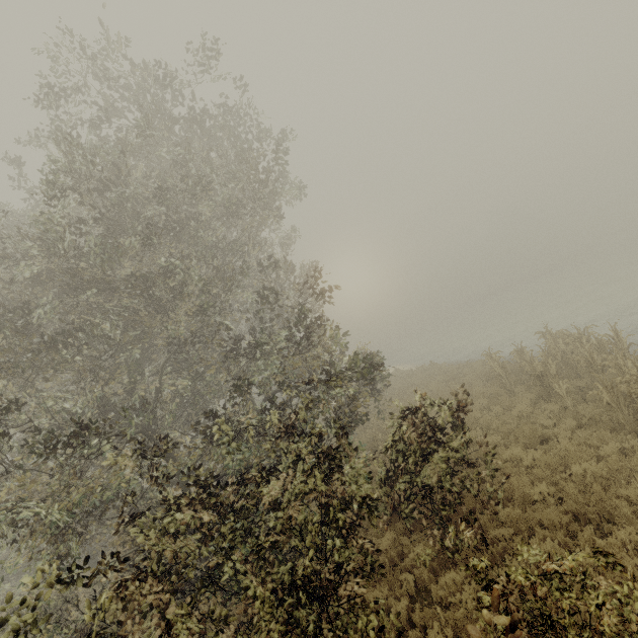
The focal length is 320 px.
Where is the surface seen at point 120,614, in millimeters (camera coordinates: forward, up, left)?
(3801, -3482, 2344)

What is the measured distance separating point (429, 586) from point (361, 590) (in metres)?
3.54

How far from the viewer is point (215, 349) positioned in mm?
12247

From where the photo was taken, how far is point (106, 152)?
8165mm

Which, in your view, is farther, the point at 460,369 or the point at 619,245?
the point at 619,245

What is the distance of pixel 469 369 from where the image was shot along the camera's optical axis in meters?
21.0

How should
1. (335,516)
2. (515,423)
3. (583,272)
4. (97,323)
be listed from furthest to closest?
(583,272)
(515,423)
(97,323)
(335,516)

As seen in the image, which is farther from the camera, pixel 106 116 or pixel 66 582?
pixel 106 116

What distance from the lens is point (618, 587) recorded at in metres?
2.73

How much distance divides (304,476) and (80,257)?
7.08 meters

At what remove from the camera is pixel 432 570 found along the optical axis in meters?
7.08

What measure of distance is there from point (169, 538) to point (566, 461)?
9.36m

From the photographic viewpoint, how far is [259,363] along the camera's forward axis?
9.61m

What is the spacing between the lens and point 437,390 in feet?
59.6

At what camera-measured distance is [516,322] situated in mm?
31418

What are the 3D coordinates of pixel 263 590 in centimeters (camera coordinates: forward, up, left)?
(378, -319, 65)

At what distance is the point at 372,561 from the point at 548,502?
15.8 ft

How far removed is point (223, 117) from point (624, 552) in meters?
14.5

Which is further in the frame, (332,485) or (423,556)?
(423,556)

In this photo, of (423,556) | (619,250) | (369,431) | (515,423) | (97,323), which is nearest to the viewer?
(423,556)

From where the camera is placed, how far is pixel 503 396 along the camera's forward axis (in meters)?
13.5
